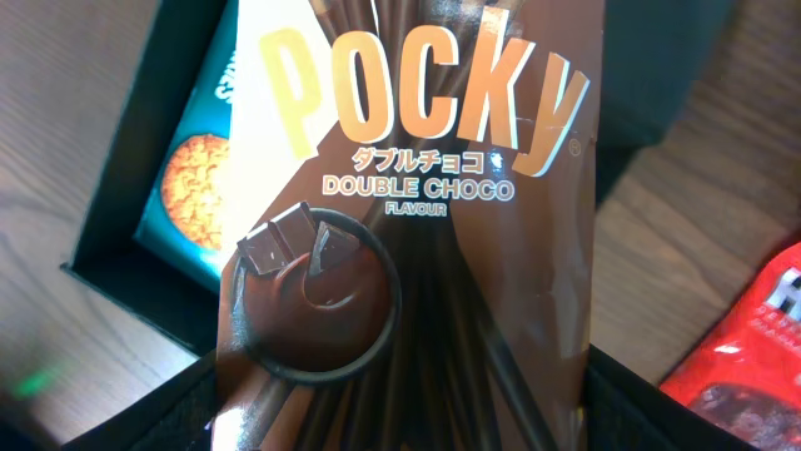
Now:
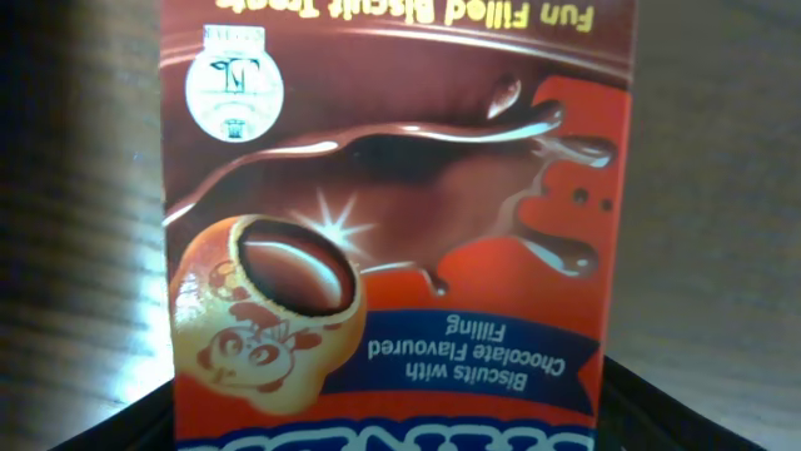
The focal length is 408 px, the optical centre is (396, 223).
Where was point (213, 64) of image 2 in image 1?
out of view
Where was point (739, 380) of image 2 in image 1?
out of view
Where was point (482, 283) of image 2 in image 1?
out of view
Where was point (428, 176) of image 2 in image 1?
out of view
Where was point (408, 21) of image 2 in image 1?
out of view
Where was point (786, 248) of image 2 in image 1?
out of view
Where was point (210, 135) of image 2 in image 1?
out of view
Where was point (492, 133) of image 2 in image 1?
out of view
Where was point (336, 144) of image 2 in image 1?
out of view
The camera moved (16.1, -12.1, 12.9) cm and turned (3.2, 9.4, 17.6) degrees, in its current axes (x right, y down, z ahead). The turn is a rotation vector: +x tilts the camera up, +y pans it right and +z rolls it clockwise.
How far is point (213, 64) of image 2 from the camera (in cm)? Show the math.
Match in image 1: out of view, so can't triangulate
Depth ≈ 5.2 cm
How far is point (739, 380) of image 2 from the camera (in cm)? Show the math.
Match in image 1: out of view, so can't triangulate
Depth ≈ 10.3 cm
